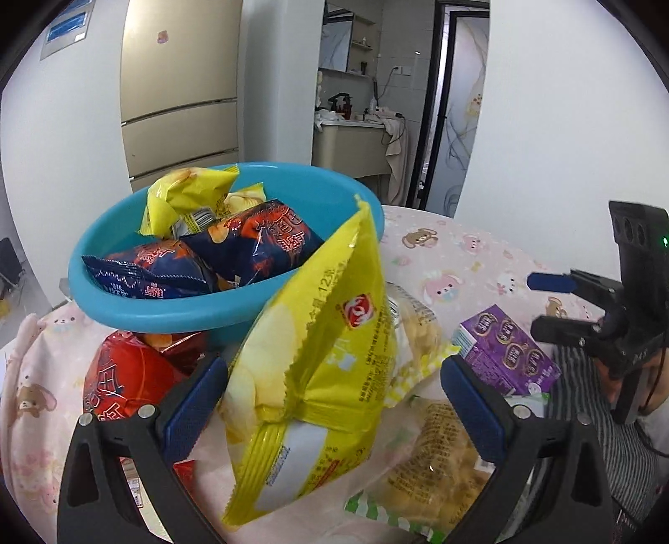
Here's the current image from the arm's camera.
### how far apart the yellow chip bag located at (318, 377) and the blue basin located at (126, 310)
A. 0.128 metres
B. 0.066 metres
A

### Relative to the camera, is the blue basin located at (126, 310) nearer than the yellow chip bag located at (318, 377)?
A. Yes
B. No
B

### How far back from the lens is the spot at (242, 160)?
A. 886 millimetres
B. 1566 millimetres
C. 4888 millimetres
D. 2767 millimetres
B

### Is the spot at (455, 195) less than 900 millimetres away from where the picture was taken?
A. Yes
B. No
B

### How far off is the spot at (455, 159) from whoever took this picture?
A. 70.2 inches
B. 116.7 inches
A

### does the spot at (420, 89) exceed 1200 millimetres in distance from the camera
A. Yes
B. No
A

